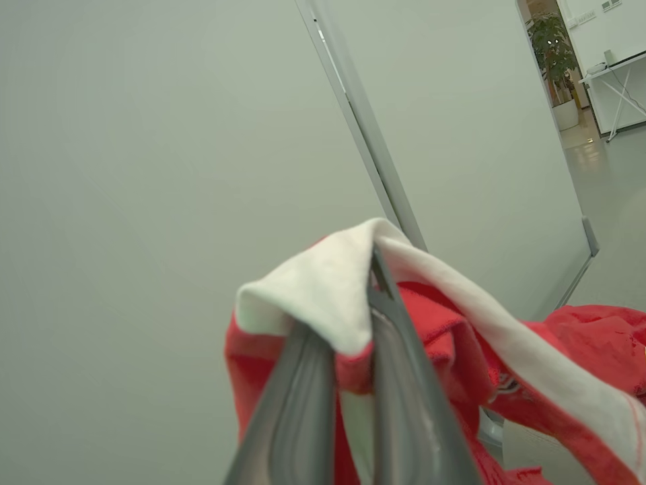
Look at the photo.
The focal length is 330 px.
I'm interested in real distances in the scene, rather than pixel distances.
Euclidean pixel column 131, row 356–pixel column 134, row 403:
6.2 cm.
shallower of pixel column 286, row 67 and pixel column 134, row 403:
Pixel column 134, row 403.
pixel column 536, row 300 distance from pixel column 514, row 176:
40.6 cm.
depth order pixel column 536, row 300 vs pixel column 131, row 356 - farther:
Pixel column 536, row 300.
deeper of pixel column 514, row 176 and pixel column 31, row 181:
Pixel column 514, row 176.
